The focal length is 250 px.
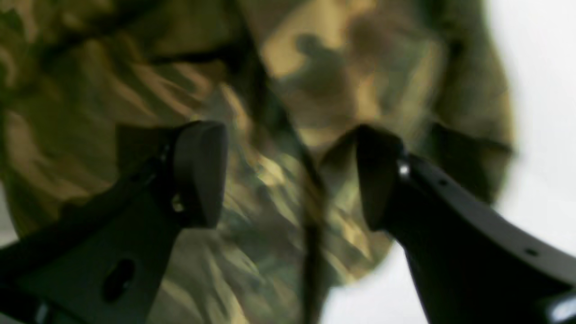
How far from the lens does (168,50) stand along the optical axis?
0.113 m

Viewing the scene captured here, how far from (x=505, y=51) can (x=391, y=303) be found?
9.37 inches

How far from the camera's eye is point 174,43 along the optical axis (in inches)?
4.54

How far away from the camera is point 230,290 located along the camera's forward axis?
6.37 inches

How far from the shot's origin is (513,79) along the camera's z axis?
209 mm

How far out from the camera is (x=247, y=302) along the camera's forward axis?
16.6 cm

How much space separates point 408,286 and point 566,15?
0.914ft

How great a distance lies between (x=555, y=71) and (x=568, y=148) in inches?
3.22

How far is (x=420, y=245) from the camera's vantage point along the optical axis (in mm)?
72

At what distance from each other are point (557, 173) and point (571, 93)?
79mm

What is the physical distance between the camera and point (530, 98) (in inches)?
8.58

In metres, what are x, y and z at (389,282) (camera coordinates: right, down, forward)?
(0.090, 0.107, 0.219)

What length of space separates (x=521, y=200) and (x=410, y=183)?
25.5 cm

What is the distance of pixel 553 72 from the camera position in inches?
8.62

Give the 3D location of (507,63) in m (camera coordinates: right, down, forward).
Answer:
(0.184, -0.083, 0.204)

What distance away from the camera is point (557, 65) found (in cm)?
21.9

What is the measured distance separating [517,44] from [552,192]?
0.159 m

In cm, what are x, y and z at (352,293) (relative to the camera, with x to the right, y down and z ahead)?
(5.5, 11.3, 21.2)
